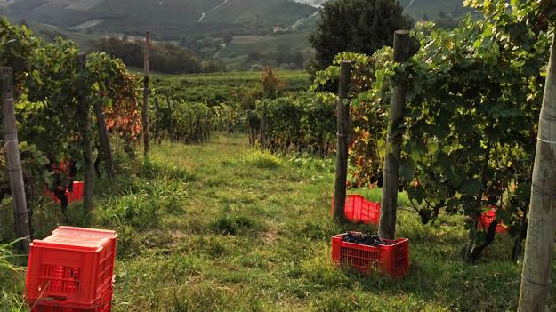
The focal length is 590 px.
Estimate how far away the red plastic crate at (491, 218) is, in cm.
615.6
